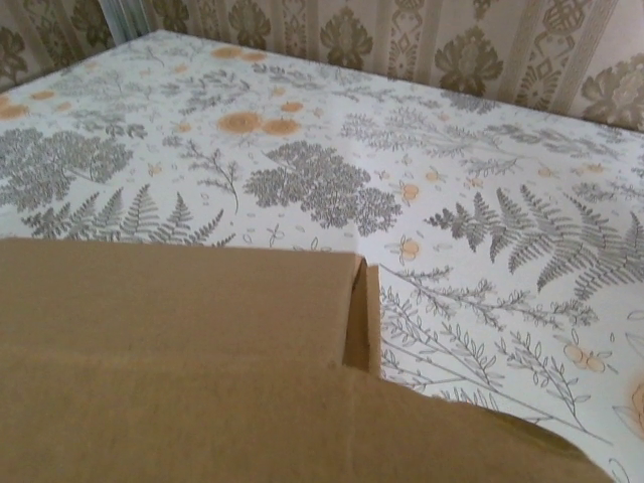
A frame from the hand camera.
How much more distant from the viewpoint is pixel 77,68 than pixel 229,105? No need to be exact.
8 centimeters
Distance to pixel 29,33 exceeds distance to pixel 417,90 by how much? No need to be exact.
9 centimeters
Which is farther away in this picture, pixel 510,26 or pixel 627,307?
pixel 510,26
